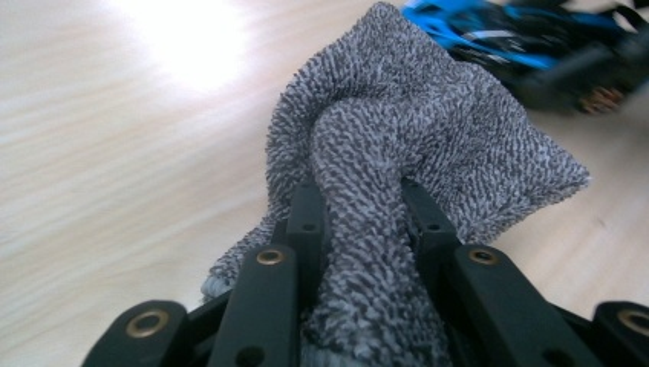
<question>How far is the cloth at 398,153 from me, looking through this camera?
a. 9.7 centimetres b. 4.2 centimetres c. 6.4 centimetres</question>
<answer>a</answer>
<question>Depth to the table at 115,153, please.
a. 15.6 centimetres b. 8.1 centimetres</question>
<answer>a</answer>
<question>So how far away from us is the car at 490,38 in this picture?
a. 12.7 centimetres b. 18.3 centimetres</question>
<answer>b</answer>
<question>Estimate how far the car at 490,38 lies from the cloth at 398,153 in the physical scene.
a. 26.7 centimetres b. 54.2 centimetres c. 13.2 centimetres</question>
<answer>c</answer>
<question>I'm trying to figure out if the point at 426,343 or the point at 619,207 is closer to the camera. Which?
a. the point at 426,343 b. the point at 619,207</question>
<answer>a</answer>
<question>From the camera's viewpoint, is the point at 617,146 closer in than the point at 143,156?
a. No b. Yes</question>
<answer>a</answer>
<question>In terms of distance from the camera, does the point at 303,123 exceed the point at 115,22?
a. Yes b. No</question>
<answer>b</answer>
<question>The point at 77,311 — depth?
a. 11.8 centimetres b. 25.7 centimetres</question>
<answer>a</answer>
